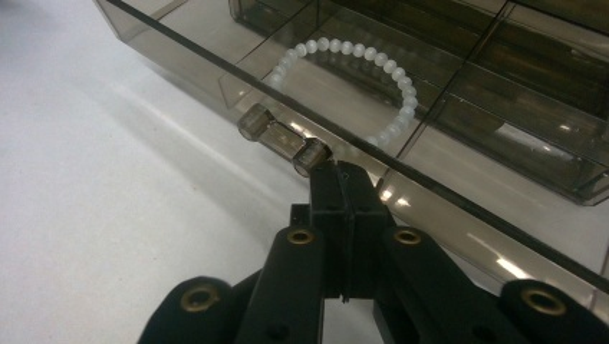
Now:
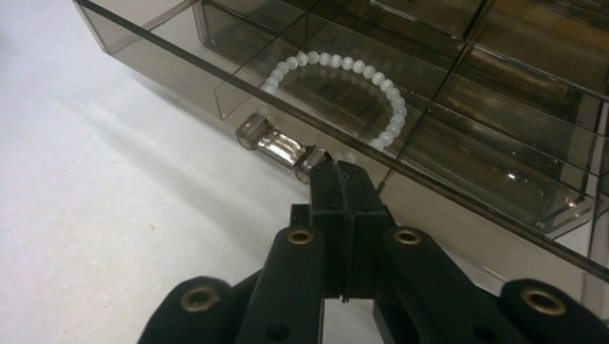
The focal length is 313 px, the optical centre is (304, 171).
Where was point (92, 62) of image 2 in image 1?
hidden
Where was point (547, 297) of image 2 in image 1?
on the gripper
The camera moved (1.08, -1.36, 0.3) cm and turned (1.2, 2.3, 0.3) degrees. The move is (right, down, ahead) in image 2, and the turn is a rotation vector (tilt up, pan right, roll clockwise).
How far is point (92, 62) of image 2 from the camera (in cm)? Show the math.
Match in image 1: hidden, so can't triangulate
Depth ≈ 19.7 cm
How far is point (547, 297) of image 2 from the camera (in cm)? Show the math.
Match in image 1: it moves with the camera, so can't triangulate
Depth ≈ 5.5 cm
